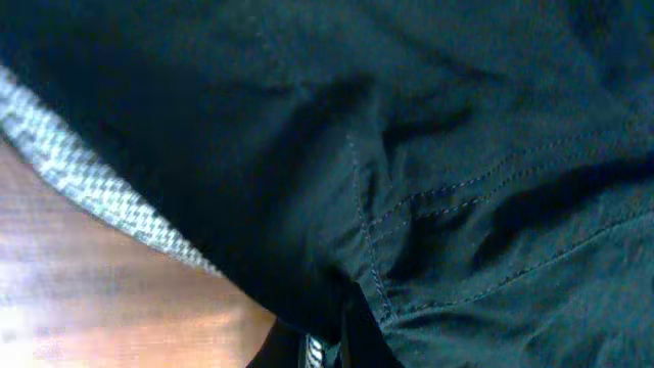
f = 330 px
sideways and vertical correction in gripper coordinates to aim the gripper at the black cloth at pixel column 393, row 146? 2.2 centimetres to the right, then 3.6 centimetres up
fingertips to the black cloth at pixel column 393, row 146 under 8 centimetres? yes
